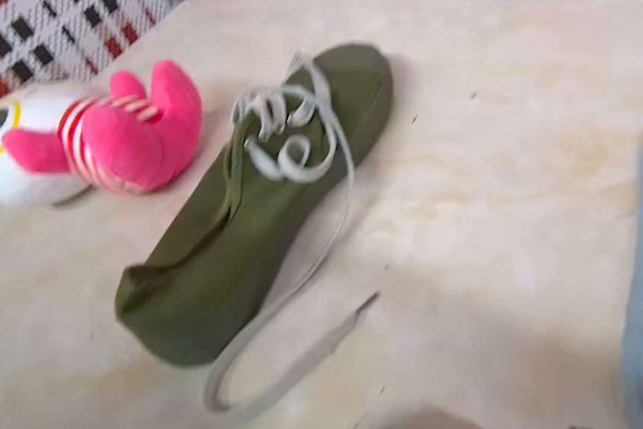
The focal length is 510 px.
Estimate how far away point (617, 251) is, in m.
0.275
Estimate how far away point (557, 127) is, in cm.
34.8
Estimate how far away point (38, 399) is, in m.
0.316
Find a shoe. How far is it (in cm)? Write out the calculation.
Pixel: (307, 124)
Opposite edges: (166, 361), (358, 44)
Size in pixels = sqrt((358 - 166)**2 + (361 - 44)**2) = 371 px
Actual size ~ 25.4 cm
Distance = focal length * actual size / size in pixels = 510 * 25.4 / 371 = 34.9 cm
